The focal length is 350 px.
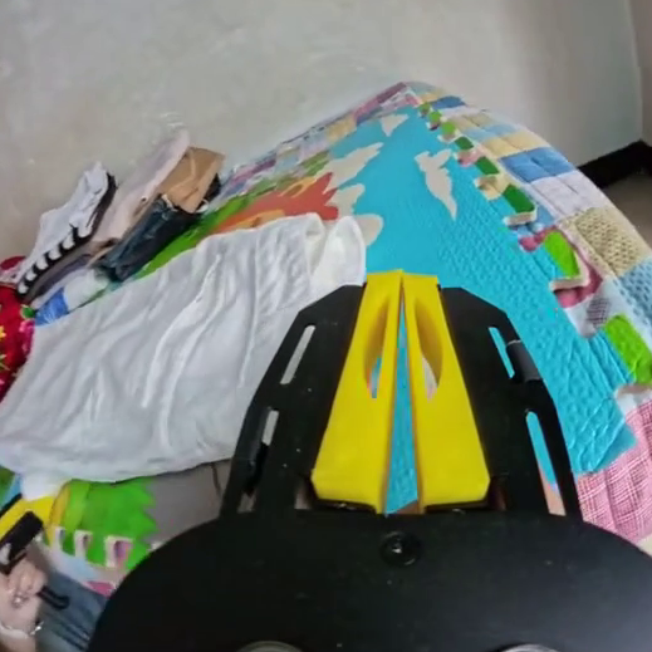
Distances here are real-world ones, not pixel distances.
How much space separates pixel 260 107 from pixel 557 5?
1.414m

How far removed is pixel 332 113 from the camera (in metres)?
1.286

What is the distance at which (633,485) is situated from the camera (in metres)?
0.175

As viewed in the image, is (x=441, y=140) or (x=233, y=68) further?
(x=233, y=68)

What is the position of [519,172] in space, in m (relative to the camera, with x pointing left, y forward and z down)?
(-0.275, 0.427, -0.220)

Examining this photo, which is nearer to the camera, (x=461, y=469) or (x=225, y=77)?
(x=461, y=469)

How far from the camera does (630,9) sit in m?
0.829

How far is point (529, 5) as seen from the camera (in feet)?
3.066

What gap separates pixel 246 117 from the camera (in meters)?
1.281

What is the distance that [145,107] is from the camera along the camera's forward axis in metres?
1.216

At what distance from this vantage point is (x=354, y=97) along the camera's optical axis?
4.078 ft

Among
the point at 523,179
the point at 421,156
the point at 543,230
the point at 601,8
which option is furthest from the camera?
the point at 601,8

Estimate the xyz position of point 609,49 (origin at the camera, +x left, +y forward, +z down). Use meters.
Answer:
(-1.345, 1.006, -1.358)

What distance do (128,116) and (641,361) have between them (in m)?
1.748

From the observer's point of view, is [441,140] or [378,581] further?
[441,140]

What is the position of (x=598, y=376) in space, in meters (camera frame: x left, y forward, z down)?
(-0.202, 0.215, 0.045)

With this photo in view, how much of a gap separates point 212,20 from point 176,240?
0.845 metres

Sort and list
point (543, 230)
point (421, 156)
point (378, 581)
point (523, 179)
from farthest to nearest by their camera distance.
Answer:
point (421, 156) > point (523, 179) > point (543, 230) > point (378, 581)

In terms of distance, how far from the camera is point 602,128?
1308mm

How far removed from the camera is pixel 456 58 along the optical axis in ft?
3.703

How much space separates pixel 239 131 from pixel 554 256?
4.547ft

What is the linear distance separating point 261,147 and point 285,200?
30.27 inches

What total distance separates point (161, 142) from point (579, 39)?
1.985 meters
